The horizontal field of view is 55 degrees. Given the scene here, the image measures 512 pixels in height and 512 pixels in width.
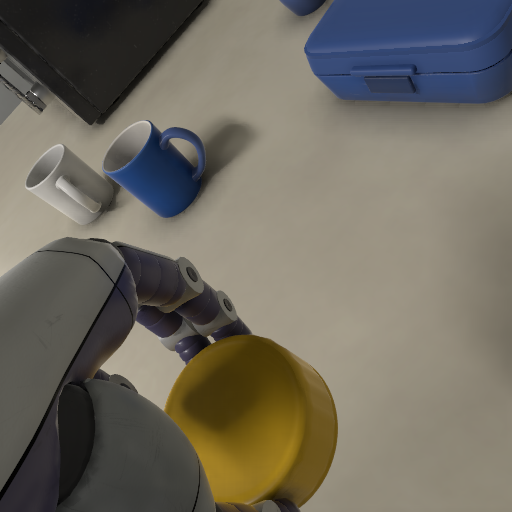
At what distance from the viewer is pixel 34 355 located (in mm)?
89

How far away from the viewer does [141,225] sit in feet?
2.11

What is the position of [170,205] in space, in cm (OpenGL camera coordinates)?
(-10.3, 6.1, -59.0)

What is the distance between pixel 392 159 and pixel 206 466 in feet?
1.17

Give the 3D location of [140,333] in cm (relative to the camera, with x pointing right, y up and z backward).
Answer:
(-12.4, -8.3, -52.9)

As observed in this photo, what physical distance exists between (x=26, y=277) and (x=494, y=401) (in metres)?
0.29

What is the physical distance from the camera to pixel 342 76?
1.616 ft

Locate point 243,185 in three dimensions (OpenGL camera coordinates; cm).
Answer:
(-1.4, 8.1, -56.4)

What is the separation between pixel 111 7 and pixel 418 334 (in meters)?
0.77

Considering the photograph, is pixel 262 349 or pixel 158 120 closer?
pixel 262 349

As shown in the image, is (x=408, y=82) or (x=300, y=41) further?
(x=300, y=41)

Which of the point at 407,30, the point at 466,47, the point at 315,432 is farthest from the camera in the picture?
the point at 407,30

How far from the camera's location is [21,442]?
0.249 ft

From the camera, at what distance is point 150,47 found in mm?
897

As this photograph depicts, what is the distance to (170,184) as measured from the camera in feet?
1.88

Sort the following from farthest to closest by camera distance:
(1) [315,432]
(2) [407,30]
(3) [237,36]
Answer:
1. (3) [237,36]
2. (2) [407,30]
3. (1) [315,432]

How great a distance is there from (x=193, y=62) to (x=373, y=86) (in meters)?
0.44

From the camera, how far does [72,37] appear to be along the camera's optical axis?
821 millimetres

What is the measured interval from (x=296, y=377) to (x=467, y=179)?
0.29 m

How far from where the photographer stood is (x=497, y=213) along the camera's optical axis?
1.203 ft

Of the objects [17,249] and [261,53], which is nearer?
[261,53]

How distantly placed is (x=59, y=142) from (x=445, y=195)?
826 millimetres

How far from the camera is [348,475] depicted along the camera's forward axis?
1.076ft
